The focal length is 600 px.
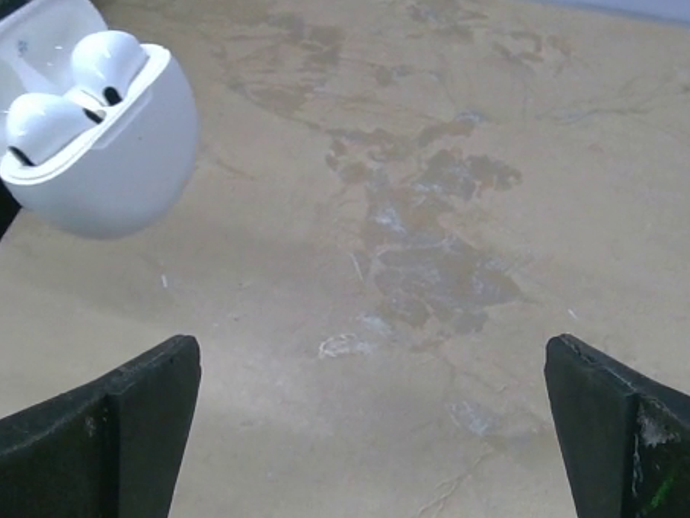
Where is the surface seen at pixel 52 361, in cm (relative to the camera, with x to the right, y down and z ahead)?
(-16.2, 5.7, 33.7)

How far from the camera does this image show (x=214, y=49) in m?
0.477

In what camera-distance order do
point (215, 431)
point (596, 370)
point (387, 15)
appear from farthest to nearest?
point (387, 15)
point (215, 431)
point (596, 370)

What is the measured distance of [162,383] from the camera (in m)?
0.125

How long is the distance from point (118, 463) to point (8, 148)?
74 mm

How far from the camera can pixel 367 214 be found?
1.223 feet

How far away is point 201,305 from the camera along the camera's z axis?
34.7cm

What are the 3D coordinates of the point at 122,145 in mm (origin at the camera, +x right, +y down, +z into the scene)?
(-48, -24, 133)

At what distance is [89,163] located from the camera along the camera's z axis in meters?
0.127

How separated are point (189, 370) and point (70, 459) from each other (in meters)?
0.056

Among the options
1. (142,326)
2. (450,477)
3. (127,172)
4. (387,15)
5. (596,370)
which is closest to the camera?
(596,370)

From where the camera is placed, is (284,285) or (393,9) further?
(393,9)

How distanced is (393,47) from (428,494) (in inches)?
12.88

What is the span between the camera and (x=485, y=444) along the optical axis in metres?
0.287

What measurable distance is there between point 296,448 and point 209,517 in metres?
0.051

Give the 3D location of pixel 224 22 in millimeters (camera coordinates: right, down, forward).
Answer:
(-97, -191, 496)

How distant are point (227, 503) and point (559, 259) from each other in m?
0.223

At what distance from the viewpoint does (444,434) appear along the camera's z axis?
292 millimetres

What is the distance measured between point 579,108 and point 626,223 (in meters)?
0.099

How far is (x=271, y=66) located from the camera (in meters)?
0.460

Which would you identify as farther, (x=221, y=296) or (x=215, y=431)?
(x=221, y=296)

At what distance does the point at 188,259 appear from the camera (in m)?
0.367

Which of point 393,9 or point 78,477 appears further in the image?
point 393,9
